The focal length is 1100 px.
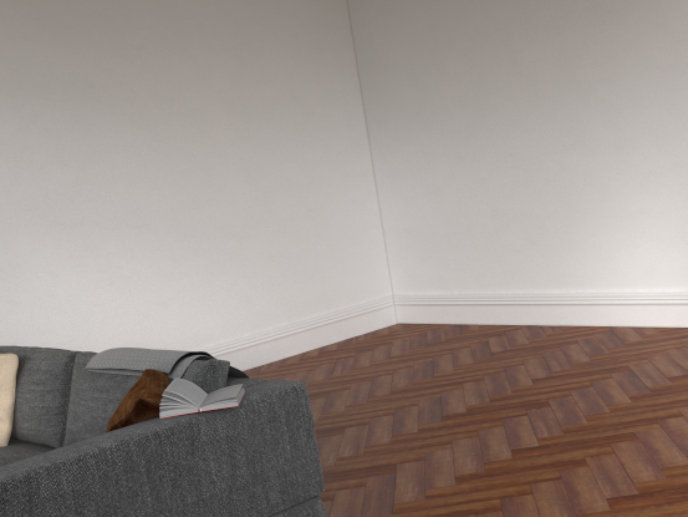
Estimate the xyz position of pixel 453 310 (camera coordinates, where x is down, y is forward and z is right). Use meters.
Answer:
(0.42, 8.79, 0.88)

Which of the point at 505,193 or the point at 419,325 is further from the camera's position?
the point at 419,325

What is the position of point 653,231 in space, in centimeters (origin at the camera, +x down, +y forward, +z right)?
(-18, 726, 207)

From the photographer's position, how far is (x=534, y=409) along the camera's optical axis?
575 cm

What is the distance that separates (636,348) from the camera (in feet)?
22.3

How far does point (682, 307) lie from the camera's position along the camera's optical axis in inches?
282

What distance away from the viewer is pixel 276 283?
8544 millimetres

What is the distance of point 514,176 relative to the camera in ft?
26.5

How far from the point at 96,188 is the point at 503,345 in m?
2.98

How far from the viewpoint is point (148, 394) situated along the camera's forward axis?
410cm

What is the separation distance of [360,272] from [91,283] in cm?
240

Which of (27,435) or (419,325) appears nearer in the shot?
(27,435)

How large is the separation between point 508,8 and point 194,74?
7.60ft

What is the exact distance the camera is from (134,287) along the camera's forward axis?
305 inches

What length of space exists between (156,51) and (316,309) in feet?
7.65

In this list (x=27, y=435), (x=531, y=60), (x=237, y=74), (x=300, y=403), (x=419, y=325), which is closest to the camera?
(x=300, y=403)

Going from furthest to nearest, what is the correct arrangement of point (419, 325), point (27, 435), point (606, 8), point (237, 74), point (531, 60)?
point (419, 325)
point (237, 74)
point (531, 60)
point (606, 8)
point (27, 435)

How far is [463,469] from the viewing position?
4912 mm

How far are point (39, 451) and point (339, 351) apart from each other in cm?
363

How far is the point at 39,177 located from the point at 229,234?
1511 mm

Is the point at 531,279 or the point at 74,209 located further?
the point at 531,279

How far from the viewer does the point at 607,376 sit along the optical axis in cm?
618

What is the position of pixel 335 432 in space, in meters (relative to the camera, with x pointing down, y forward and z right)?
(0.94, 5.96, -0.05)
